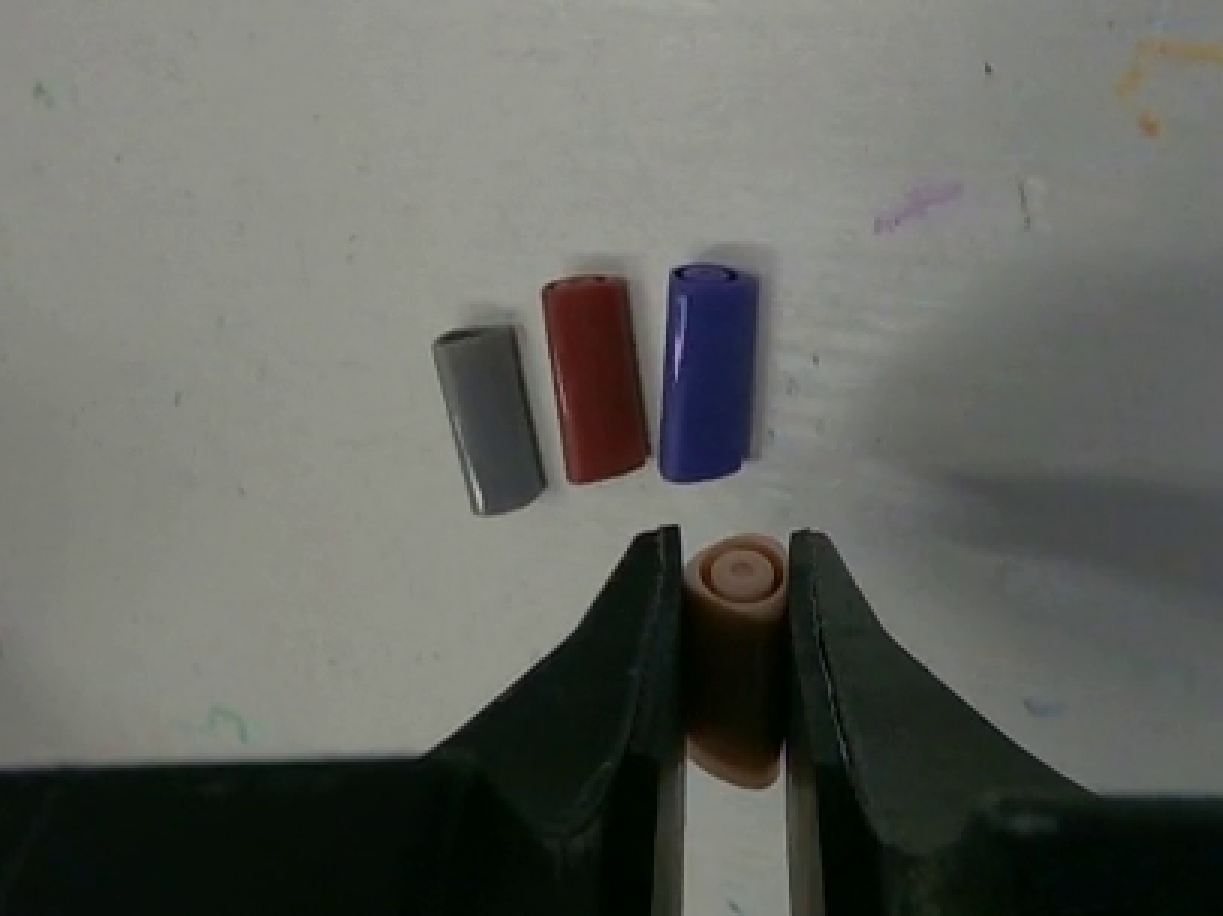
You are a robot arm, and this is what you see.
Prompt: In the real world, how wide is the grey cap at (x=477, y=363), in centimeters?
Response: 1.2 centimeters.

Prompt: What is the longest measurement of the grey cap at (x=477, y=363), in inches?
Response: 1.2 inches.

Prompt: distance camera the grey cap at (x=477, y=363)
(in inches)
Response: 7.5 inches.

